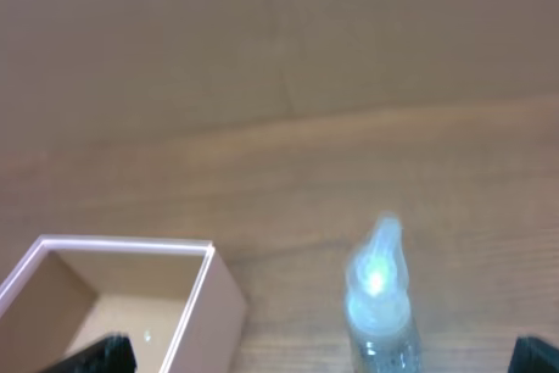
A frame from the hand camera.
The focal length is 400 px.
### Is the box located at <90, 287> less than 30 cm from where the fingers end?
Nope

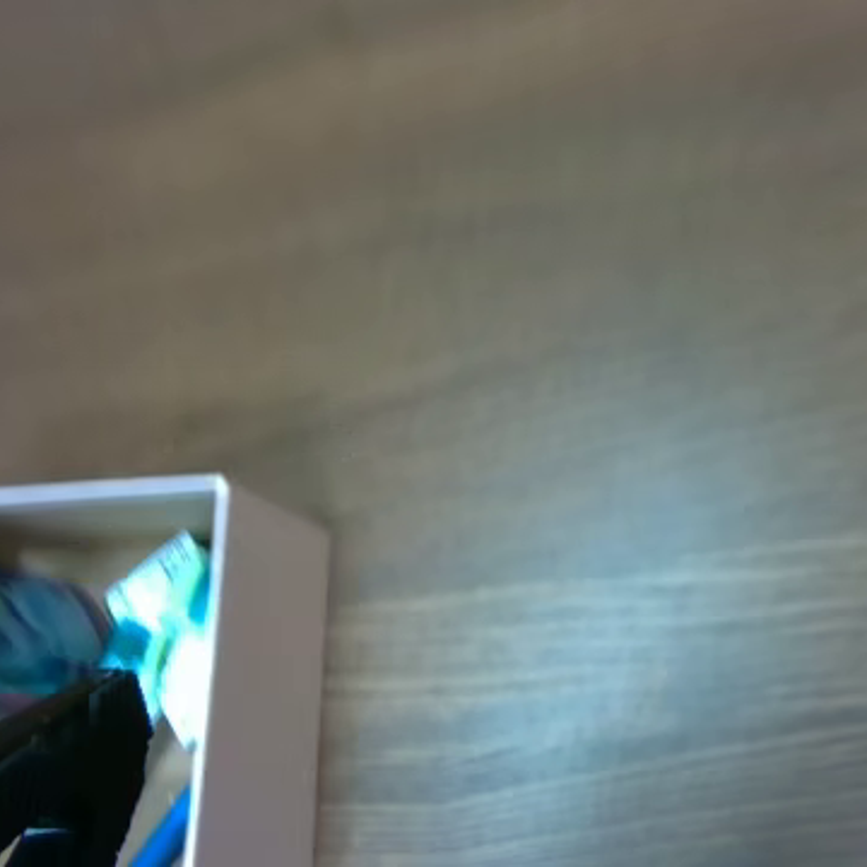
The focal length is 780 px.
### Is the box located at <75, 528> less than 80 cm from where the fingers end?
Yep

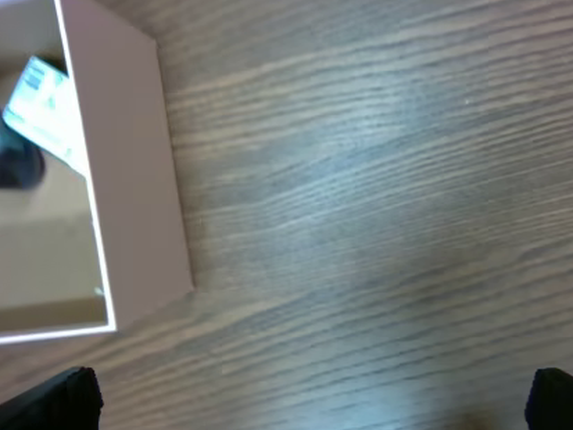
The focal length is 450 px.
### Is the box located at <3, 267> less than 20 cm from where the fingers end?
Nope

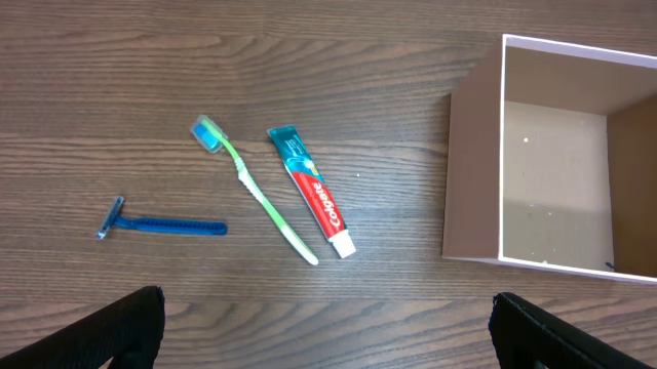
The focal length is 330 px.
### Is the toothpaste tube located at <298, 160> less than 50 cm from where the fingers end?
Yep

